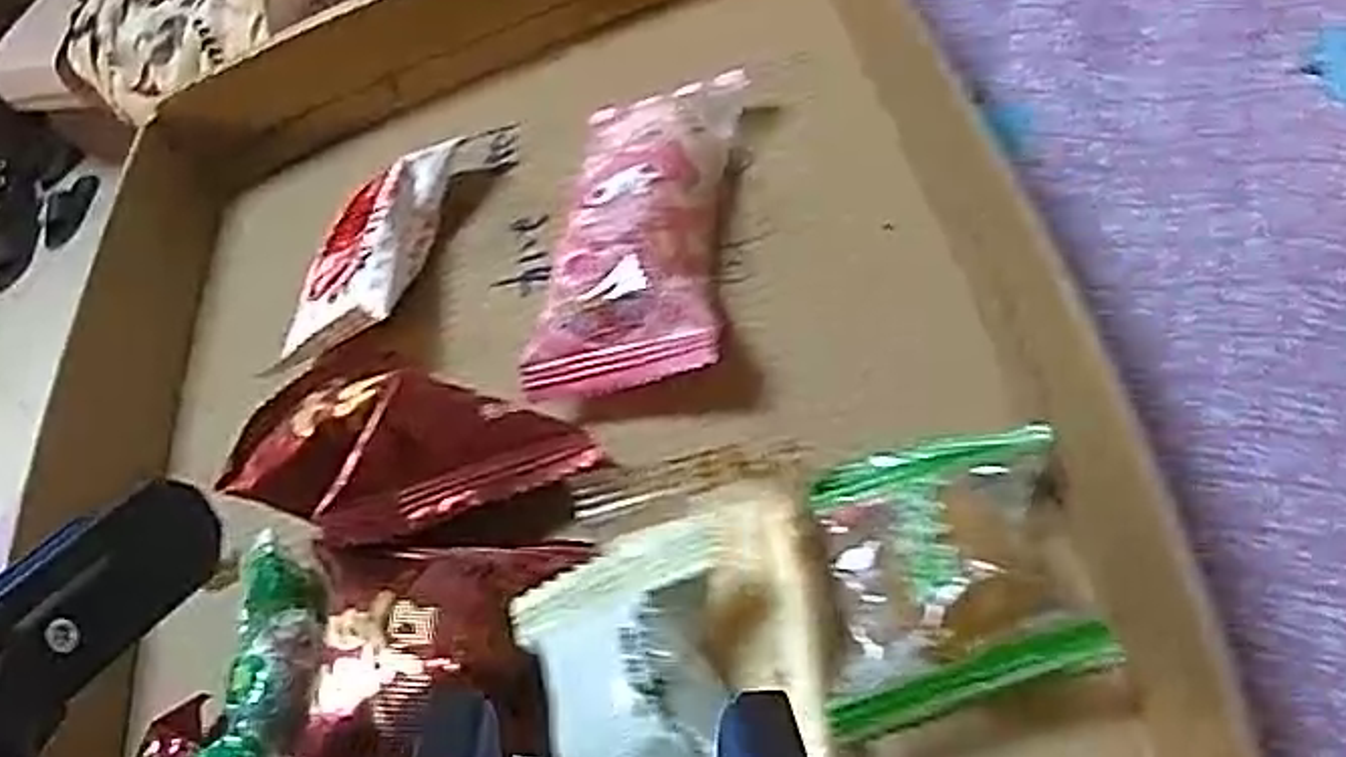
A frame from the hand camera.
The small red packet at (384, 453) is approximately 3.1 cm in width.
The brown cardboard box sits 23.5 cm from the camera.
The distance from the camera to the small red packet at (384, 453) is 22.4 cm.
